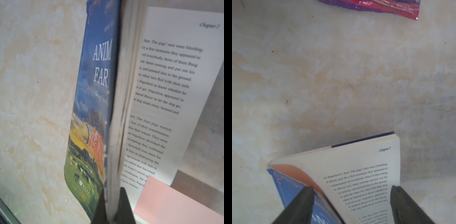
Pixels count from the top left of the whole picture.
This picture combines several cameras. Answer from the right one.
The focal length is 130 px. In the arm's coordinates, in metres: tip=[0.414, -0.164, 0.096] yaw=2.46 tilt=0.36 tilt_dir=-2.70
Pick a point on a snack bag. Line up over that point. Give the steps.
Snack bag: at (378, 7)
Where the gripper would land: (337, 145)
Gap right in the picture ≈ 0.049 m
Gap up in the picture ≈ 0.158 m
Picture right, in the arm's axes = (cos(yaw), sin(yaw)) = (cos(2.46), sin(2.46)) = (-0.777, 0.630)
Picture up, in the arm's axes = (-sin(yaw), cos(yaw)) = (-0.630, -0.777)
Move = gap right × picture right + gap up × picture up = 0.049 × (-0.777, 0.630) + 0.158 × (-0.630, -0.777) = (-0.138, -0.092) m
New position = tip + move = (0.414, -0.164) + (-0.138, -0.092) = (0.276, -0.256) m
Distance to move = √((-0.138)² + (-0.092)²) = 0.166 m
Lined up already (within 0.02 m)? 0.166 ≥ 0.02, so no
